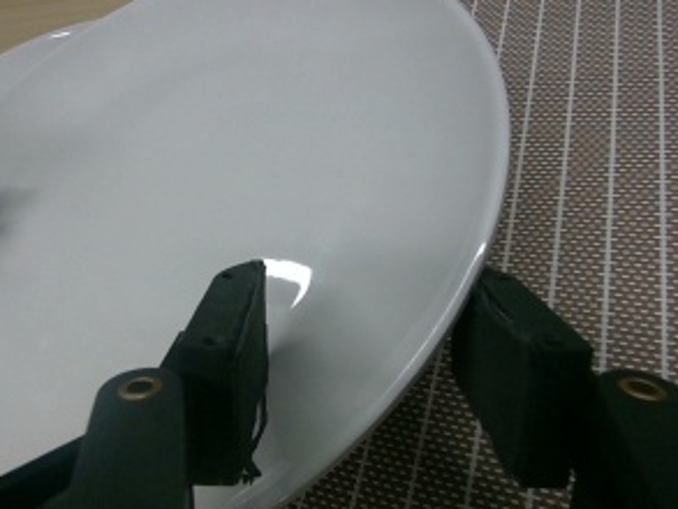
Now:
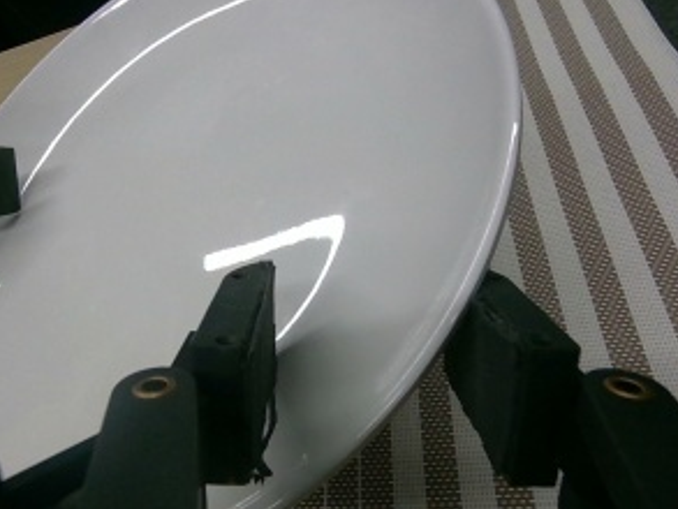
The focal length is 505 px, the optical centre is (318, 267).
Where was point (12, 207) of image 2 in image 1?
moved
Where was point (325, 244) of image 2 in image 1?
moved
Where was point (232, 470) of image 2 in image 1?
on the gripper
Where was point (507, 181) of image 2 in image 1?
moved
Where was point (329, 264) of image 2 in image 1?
moved
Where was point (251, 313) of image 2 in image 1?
on the gripper
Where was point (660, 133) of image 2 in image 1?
out of view
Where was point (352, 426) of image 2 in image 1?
moved
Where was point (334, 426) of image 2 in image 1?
moved
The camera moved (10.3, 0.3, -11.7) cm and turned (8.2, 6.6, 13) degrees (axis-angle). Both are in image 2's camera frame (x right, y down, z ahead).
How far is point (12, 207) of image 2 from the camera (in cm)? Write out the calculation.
Same point in image 1: it moved, so can't triangulate
Estimated depth ~ 17.5 cm
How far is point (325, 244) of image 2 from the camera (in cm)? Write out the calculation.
Same point in image 1: it moved, so can't triangulate
Estimated depth ~ 10.6 cm
